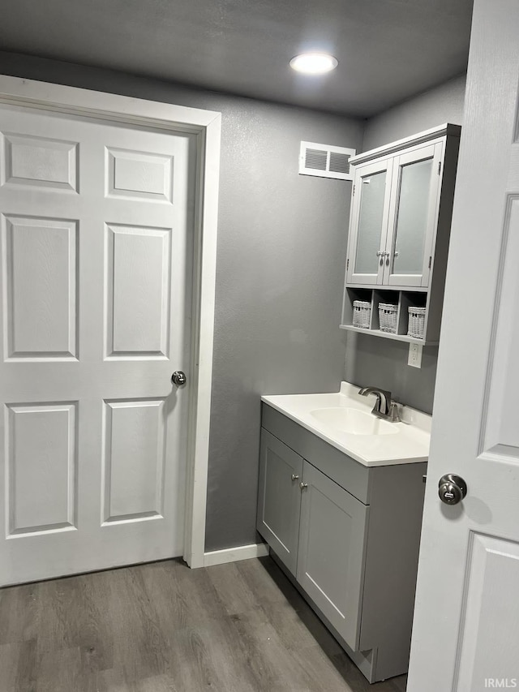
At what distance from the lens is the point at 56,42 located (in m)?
2.02

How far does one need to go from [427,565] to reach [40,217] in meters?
2.01

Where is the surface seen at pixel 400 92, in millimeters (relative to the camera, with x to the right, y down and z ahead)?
(612, -1104, 2324)

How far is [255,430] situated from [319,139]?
4.90ft

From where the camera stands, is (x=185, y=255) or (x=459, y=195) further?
(x=185, y=255)

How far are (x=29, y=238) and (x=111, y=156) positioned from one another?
0.51 m

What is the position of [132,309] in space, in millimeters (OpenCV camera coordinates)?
(-595, -171, 2504)

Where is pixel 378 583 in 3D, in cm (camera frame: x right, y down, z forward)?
(43, 85, 191)

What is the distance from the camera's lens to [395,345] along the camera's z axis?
2518 mm

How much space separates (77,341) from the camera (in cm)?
244

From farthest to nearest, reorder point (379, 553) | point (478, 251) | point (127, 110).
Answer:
point (127, 110)
point (379, 553)
point (478, 251)

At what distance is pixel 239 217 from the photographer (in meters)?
2.55

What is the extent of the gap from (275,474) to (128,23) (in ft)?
6.48

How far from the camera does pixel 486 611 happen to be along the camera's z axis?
131cm

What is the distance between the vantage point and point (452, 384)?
4.39ft

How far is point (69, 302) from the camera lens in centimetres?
240

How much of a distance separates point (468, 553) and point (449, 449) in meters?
0.26

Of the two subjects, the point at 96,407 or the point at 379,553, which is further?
the point at 96,407

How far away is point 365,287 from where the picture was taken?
2.37 metres

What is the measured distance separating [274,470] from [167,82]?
6.10ft

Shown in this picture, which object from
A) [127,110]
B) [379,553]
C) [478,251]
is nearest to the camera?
[478,251]

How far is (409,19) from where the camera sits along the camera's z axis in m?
1.69

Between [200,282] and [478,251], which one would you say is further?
[200,282]
